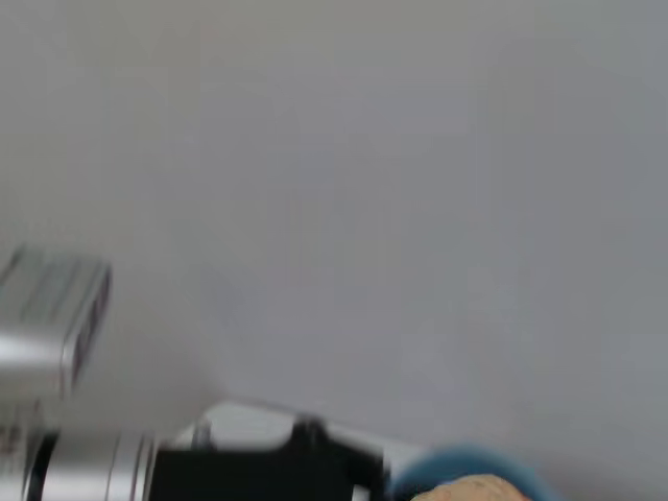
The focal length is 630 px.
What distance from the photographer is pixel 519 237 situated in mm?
460

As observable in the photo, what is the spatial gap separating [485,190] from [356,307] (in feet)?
0.567

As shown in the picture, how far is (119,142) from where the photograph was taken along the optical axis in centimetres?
59.2

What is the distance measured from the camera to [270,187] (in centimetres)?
54.3

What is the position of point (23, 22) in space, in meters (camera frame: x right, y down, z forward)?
(-0.292, -0.211, 0.586)

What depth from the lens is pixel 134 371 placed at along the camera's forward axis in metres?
0.788

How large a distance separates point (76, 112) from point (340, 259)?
11.57 inches

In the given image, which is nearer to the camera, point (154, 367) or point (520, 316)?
point (520, 316)

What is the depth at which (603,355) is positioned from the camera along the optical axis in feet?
1.560

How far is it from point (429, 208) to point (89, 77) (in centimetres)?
33.7

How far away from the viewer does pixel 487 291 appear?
19.50 inches

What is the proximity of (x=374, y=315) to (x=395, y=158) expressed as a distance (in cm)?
15.5

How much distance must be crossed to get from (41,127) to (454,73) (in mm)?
438

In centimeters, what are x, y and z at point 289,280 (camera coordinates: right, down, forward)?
(-4.8, 2.6, 58.7)

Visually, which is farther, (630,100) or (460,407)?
(460,407)

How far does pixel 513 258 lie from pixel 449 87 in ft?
0.443

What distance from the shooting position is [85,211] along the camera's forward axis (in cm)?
66.9

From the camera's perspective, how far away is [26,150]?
67.4cm

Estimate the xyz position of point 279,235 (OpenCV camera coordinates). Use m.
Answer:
(-0.055, -0.015, 0.565)

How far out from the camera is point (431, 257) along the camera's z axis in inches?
19.83
